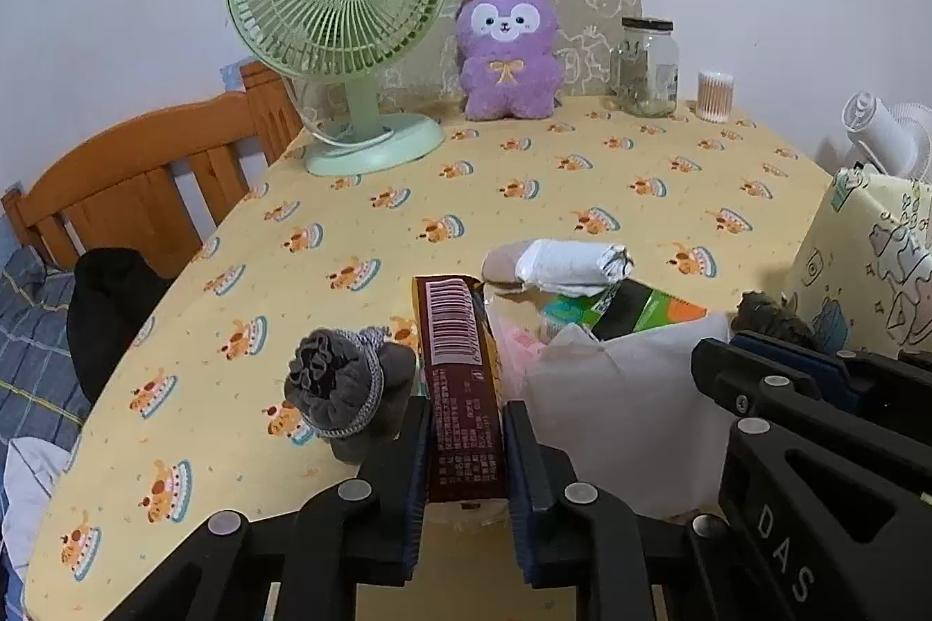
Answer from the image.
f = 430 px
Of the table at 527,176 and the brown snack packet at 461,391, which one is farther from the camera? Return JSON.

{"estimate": "table"}

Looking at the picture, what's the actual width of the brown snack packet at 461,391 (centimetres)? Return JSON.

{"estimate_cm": 1.8}

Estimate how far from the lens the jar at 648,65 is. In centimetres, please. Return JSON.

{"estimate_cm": 46.4}

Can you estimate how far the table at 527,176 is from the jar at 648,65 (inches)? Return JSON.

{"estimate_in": 11.1}

